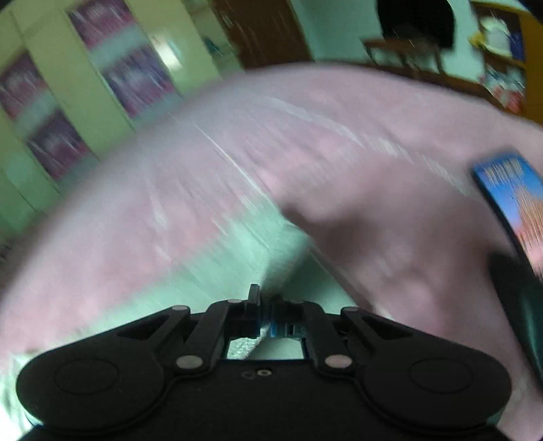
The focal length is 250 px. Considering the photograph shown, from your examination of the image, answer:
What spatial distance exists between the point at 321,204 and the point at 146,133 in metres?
1.003

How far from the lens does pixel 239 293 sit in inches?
8.74

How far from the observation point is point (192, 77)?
156.6 centimetres

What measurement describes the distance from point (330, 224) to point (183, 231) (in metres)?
0.202

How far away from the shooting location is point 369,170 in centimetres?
26.0

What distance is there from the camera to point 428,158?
0.764ft

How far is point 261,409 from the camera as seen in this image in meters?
0.042

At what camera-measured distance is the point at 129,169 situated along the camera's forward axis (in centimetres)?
66.9

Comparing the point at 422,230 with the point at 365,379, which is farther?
the point at 422,230

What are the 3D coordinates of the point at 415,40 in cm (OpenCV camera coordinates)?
(96.8, -124.7, 106.5)

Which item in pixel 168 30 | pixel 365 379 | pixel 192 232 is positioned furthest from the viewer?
pixel 168 30

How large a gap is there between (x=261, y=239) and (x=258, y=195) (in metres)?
0.079

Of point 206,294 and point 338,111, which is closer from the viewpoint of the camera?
point 206,294

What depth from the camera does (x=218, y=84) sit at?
1.052 meters

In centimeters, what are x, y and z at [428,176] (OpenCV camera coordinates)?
(16.6, -5.6, 21.7)

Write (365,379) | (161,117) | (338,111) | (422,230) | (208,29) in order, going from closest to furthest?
(365,379) < (422,230) < (338,111) < (161,117) < (208,29)

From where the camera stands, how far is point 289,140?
37.3cm

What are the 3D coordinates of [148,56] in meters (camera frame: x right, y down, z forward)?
(-0.829, -1.234, 1.322)

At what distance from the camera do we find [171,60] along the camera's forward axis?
4.653 feet

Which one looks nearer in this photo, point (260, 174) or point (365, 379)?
point (365, 379)

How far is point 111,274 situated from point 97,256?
95 mm

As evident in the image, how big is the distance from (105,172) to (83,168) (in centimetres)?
98.9

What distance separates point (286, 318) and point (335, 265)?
0.359 feet
